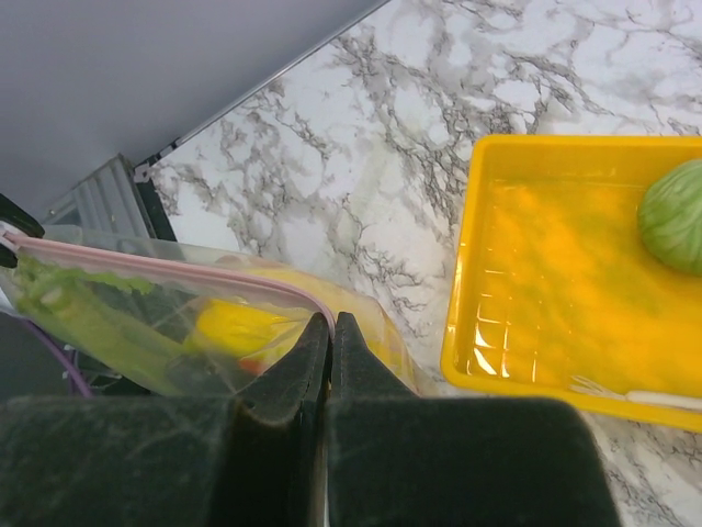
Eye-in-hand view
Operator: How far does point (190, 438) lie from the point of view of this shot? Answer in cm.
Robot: Roughly 3.2 cm.
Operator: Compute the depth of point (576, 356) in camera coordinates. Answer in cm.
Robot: Roughly 38.3 cm.
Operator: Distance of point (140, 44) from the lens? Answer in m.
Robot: Roughly 0.567 m.
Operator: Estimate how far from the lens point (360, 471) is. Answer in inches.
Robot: Roughly 1.2 in.
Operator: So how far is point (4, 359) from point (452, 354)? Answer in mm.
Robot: Roughly 593 mm.
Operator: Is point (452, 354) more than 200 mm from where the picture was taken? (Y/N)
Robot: Y.
